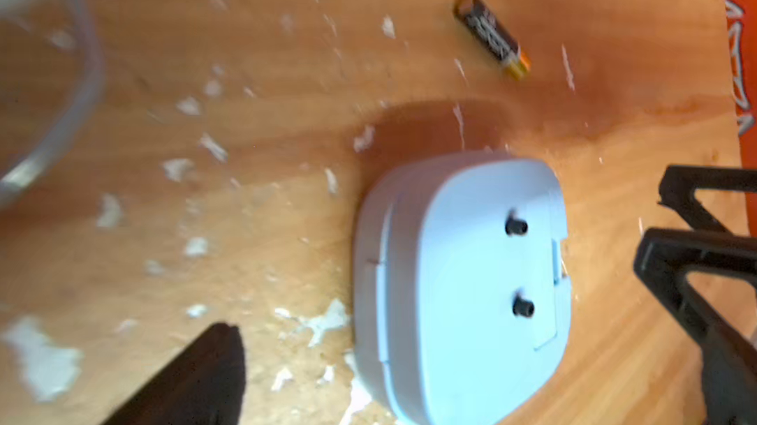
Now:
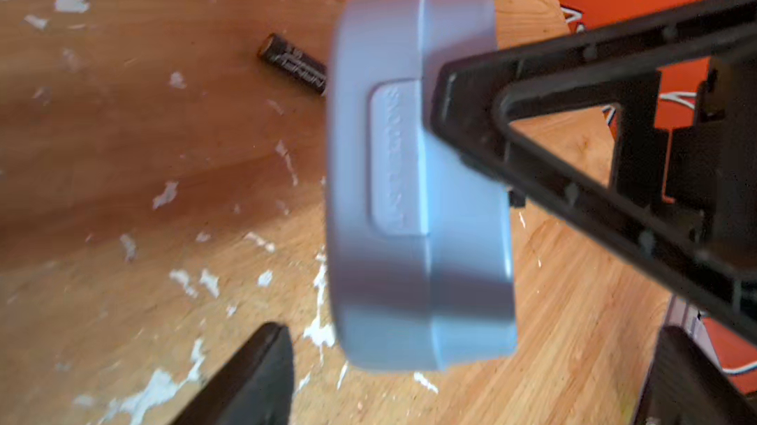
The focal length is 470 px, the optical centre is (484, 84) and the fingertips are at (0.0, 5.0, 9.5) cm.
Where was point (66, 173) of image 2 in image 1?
[296, 103]
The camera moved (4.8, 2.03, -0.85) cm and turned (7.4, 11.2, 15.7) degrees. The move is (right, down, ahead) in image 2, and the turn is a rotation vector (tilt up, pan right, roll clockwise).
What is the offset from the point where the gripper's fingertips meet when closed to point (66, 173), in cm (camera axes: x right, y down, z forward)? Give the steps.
Match in image 1: (296, 103)
Lens distortion: small
Without the rotation = (296, 103) rotated by (-7.4, -11.2, -15.7) degrees = (197, 240)
Parallax in x = 197 - 66 = 131 px
Pixels from centre = 197 - 484 = -287 px
Depth = (focal length * move right - pixels from centre * move ahead) / parallax = (470 * 4.8 - (-287) * (-0.85)) / 131 = (2256 - 243.95) / 131 = 2012.05 / 131 = 15.4 cm
Right of the camera: about -13.7 cm
Down from the camera: about 2.7 cm
From the fingertips = (right, down, depth) - fingertips = (-13.7, 2.7, 15.4) - (0.0, 5.0, 9.5) = (-13.7, -2.3, 5.9) cm
Between the fingers? no
